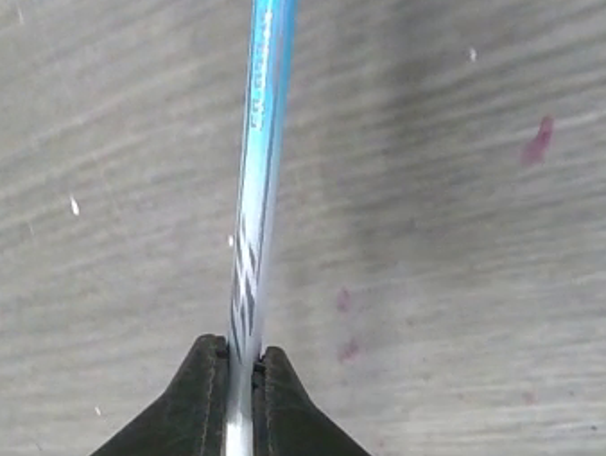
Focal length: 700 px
- Need depth of pixel (205, 385) from the camera. (Unit: centimeters) Answer in a sentence.
- Pixel (205, 385) sits 11.6 centimeters from the camera.
- Need depth of pixel (144, 198) from the camera. (Unit: centimeters) Answer in a sentence.
- Pixel (144, 198) sits 18.9 centimeters from the camera.
- Need depth of pixel (13, 291) from the camera. (Unit: centimeters) Answer in a sentence.
- Pixel (13, 291) sits 22.4 centimeters from the camera.
- Need depth of pixel (432, 110) from the camera. (Unit: centimeters) Answer in a sentence.
- Pixel (432, 110) sits 15.2 centimeters from the camera.
- Need depth of pixel (271, 304) from the camera. (Unit: centimeters) Answer in a sentence.
- Pixel (271, 304) sits 18.9 centimeters from the camera.
